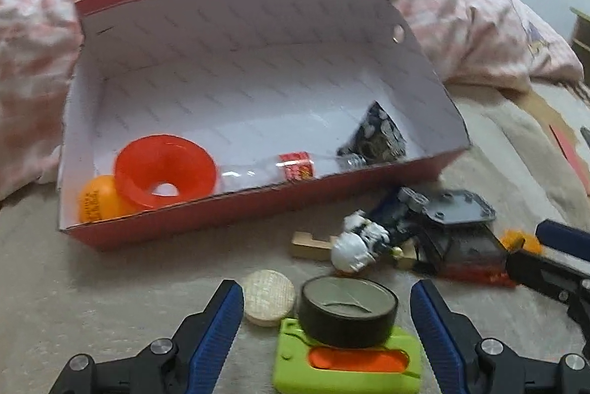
Operator: Ignore everything else; how wide is the black tape roll, in cm? Round it. Tell me briefly.
Robot: That'd be about 5 cm.
Operator: Which object, the green holder or the red cardboard box, has more distance to the camera? Tell me briefly.
Robot: Looks like the red cardboard box.
Operator: Is the orange funnel nearer the camera than the orange ball, or is it the reverse? Tell me briefly.
Robot: The orange ball, I think.
Operator: what's the real distance the patterned pouch @ column 374, row 137 to the wooden disc @ column 268, row 298
In cm, please. Round it. Tell me briefly.
Robot: About 13 cm apart.
